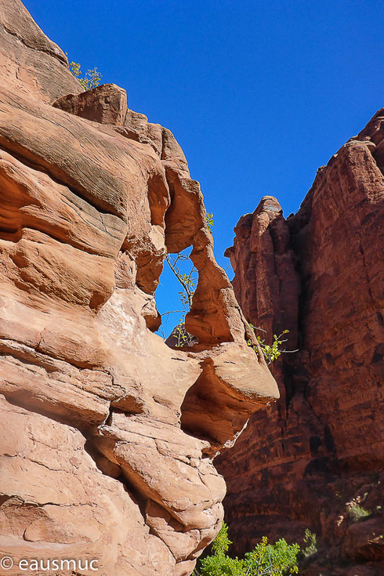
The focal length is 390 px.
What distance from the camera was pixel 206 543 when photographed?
5.16 metres

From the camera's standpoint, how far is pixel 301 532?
19.1 meters

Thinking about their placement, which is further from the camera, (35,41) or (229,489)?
(229,489)

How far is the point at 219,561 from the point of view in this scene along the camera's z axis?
31.5ft

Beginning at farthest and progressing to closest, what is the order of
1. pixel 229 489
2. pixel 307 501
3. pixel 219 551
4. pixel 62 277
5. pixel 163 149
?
pixel 229 489 > pixel 307 501 > pixel 219 551 > pixel 163 149 > pixel 62 277

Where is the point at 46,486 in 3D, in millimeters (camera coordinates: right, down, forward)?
(-1284, 1752, 3402)

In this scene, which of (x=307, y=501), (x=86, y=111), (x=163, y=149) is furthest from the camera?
(x=307, y=501)

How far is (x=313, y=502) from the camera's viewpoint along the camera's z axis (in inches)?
777

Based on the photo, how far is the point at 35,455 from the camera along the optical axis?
3443mm

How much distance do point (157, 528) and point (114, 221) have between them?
3640mm

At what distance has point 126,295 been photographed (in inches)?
218

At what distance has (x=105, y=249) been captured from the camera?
4.67 meters

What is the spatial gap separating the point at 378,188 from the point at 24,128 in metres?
24.6

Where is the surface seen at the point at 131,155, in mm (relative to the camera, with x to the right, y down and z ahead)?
(-862, -1879, 5465)

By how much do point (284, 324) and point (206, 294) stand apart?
69.6 ft

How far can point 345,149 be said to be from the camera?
2644cm

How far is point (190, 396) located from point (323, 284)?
22.4m

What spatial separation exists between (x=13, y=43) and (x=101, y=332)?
475 cm

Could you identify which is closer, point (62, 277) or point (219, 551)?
point (62, 277)

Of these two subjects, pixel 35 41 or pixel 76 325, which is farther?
pixel 35 41

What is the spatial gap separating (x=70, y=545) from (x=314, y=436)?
21.7 metres

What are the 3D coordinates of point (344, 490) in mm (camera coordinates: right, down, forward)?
(7638, 10132, 19297)

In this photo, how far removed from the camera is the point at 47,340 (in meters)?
3.82
